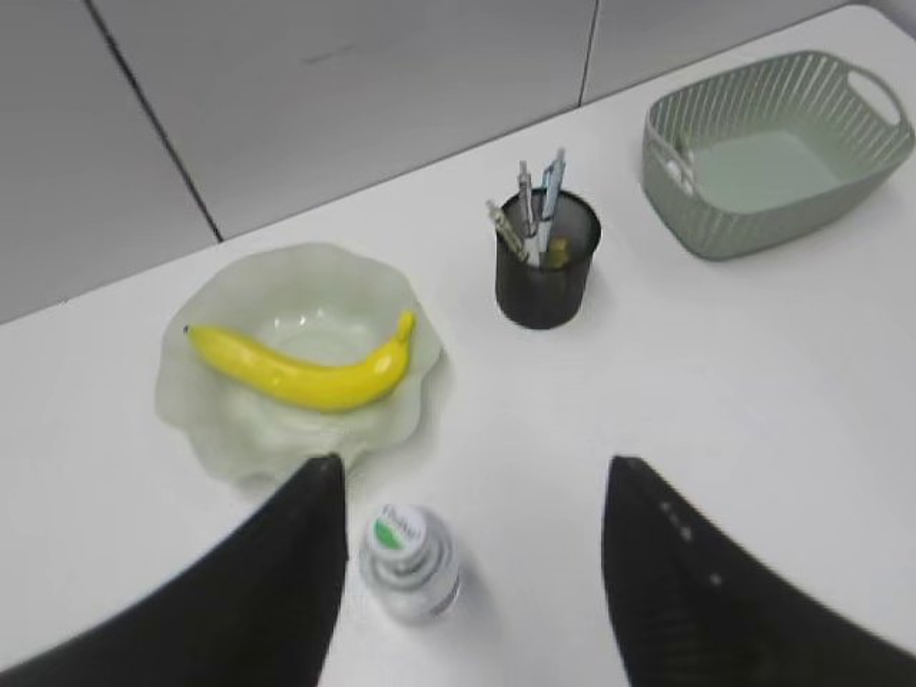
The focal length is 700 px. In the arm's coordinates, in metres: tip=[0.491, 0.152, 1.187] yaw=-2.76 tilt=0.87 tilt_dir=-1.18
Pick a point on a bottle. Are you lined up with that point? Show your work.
Bottle: pixel (408, 563)
Where the gripper would land if lowered straight down: (471, 663)
Offset right in the picture ≈ -0.033 m
Offset up in the picture ≈ 0.038 m
Picture right, in the arm's axes = (cos(yaw), sin(yaw)) = (cos(-2.76), sin(-2.76)) = (-0.928, -0.372)
Picture up, in the arm's axes = (-sin(yaw), cos(yaw)) = (0.372, -0.928)
Move = offset right * picture right + offset up * picture up = -0.033 * (-0.928, -0.372) + 0.038 * (0.372, -0.928) = (0.045, -0.023) m
Goal = tip + move = (0.491, 0.152) + (0.045, -0.023) = (0.536, 0.129) m
Distance to move = sqrt(0.045^2 + (-0.023)^2) = 0.051 m
Lined up (within 0.02 m)? 0.051 >= 0.02, so no
